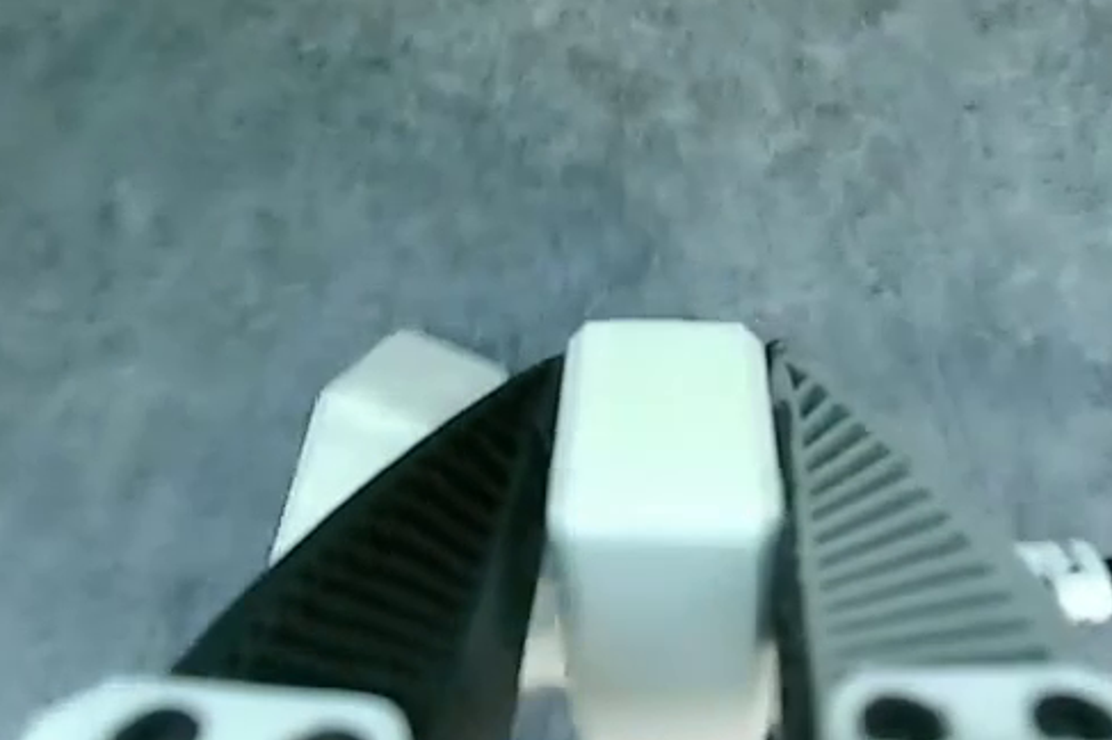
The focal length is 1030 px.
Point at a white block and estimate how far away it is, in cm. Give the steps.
Position in the image: (663, 476)
Endpoints: (553, 558), (770, 558)
Size in the image = 770 - 553 = 217 px
True size: about 2.2 cm
Distance = focal length * true size / size in the image = 1030 * 2.2 / 217 = 10.4 cm
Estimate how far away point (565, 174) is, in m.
0.146
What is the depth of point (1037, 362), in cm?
14.1
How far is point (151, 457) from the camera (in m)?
0.168
